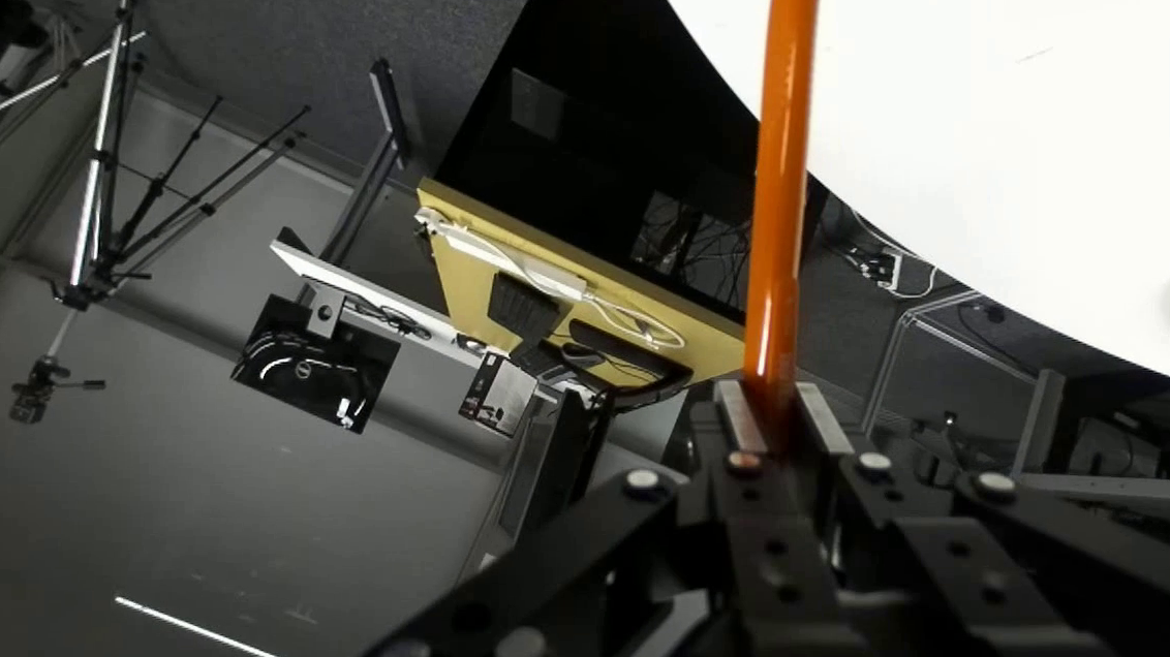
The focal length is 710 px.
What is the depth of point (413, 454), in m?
3.615
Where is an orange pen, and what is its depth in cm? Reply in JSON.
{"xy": [781, 199], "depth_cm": 15.4}
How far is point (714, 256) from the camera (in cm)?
238.6
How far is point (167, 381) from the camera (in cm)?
344.2
